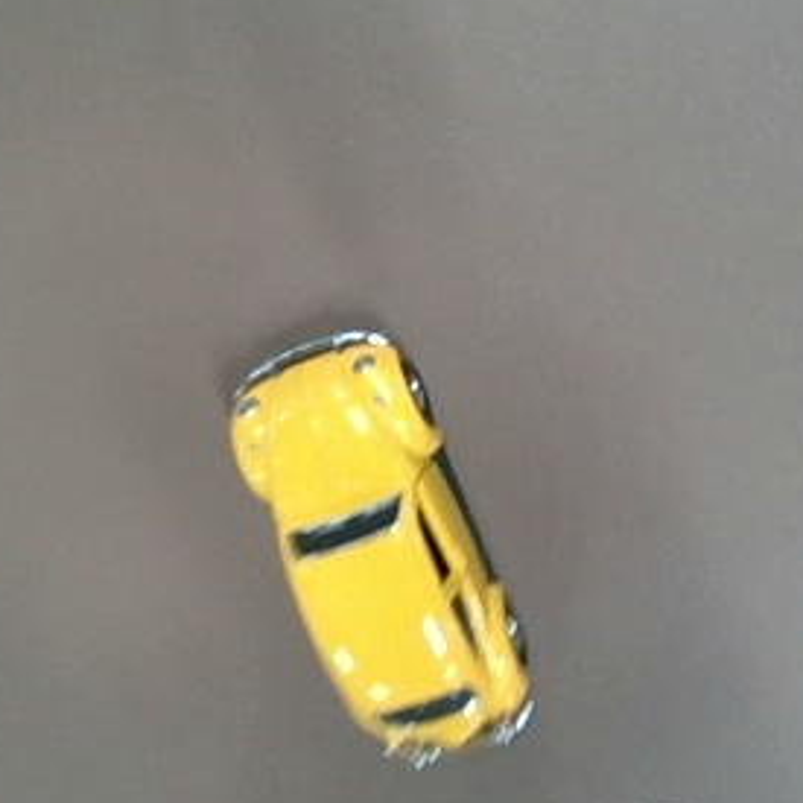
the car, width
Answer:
Approximately 4.9 cm.
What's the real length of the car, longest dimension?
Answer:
Approximately 10.7 cm.
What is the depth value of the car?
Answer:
Approximately 26.3 cm.
